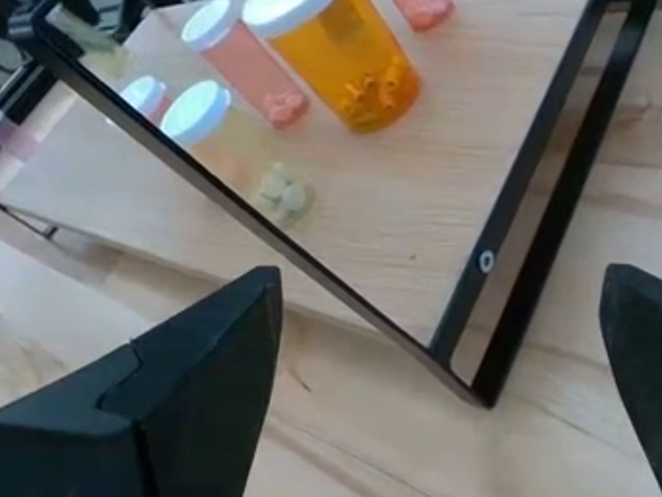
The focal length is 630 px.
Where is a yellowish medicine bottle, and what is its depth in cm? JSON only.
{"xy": [311, 14], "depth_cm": 21.8}
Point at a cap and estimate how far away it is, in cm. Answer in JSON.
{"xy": [195, 115], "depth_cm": 21.5}
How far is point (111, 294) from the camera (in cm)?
36.8
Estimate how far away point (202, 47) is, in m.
0.26
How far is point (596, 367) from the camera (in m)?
0.20
